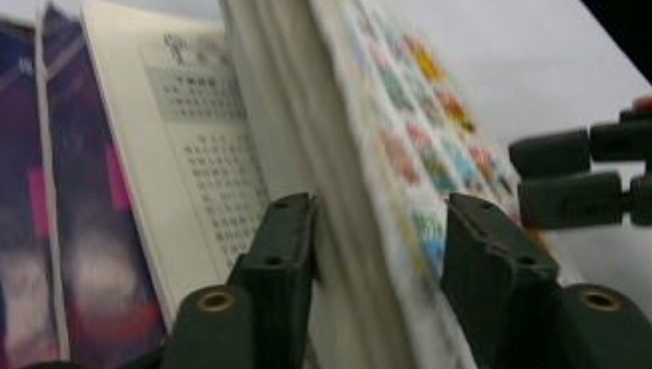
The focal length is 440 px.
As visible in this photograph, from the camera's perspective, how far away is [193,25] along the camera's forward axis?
0.659 ft

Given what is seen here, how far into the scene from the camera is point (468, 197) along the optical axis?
0.334 ft

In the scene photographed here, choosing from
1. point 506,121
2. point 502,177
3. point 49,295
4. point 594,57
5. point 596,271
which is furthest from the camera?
point 594,57

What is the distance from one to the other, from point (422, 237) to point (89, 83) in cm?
13.1

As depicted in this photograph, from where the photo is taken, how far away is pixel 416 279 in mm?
101

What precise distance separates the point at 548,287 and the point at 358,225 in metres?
0.047

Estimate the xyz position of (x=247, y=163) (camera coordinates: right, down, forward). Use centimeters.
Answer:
(-3.0, -0.8, 17.3)

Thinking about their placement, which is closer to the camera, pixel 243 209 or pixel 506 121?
pixel 243 209

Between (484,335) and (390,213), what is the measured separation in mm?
37

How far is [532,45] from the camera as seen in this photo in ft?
1.301

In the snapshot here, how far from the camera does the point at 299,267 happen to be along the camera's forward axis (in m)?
0.077

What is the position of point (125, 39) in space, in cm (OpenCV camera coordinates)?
(-8.0, -5.8, 17.8)

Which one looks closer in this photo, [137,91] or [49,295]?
[49,295]

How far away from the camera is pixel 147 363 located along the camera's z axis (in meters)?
0.067

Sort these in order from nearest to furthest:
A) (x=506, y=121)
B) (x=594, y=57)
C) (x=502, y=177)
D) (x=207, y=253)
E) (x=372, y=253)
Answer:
(x=372, y=253) → (x=207, y=253) → (x=502, y=177) → (x=506, y=121) → (x=594, y=57)

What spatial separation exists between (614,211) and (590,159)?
0.059m

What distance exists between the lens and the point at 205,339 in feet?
0.200

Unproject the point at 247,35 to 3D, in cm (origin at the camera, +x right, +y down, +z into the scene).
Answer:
(-2.6, -5.0, 14.9)

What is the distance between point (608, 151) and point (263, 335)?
0.226m

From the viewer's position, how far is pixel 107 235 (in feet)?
0.455

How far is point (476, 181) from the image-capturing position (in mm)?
188

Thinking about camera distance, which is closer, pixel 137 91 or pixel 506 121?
pixel 137 91

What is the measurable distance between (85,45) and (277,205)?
11.8 centimetres
